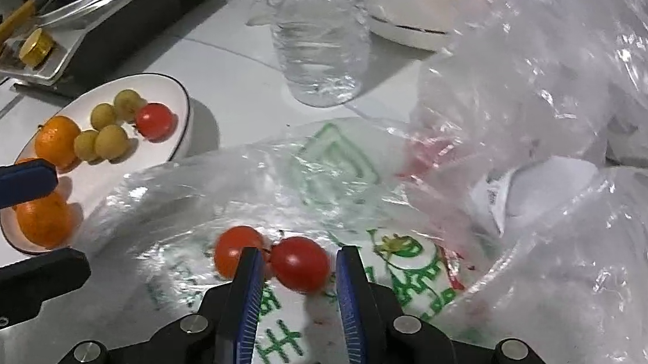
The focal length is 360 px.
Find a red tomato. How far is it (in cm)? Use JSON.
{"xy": [298, 260], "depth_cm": 15.3}
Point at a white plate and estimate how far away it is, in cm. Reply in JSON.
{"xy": [85, 184], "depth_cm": 23.4}
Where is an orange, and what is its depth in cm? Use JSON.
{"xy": [56, 137], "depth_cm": 23.2}
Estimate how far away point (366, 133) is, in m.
0.179
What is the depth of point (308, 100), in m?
0.257
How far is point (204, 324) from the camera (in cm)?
7.7
